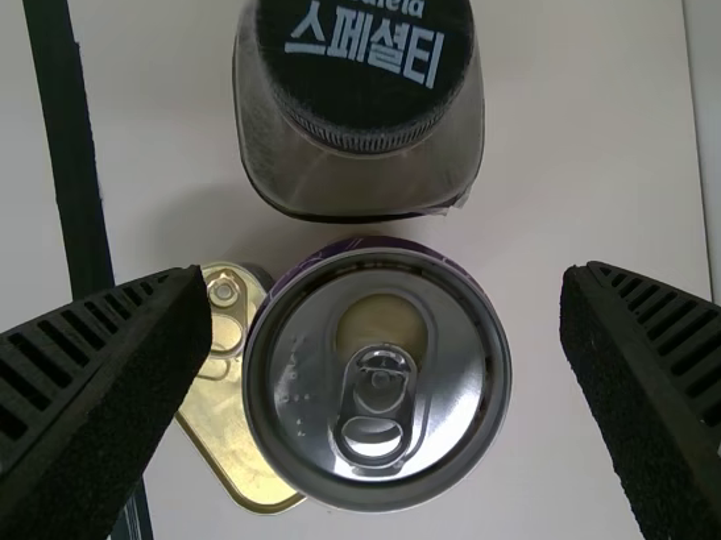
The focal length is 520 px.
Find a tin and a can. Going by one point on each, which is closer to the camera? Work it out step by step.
Tin: at (236, 443), depth ≈ 20.3 cm
Can: at (376, 378), depth ≈ 10.5 cm
Compare the depths: 10.5 < 20.3
Closer: can
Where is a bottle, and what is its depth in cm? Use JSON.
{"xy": [363, 77], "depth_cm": 9.0}
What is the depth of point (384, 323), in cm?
10.6
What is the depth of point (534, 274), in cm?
26.7
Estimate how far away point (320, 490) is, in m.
0.106
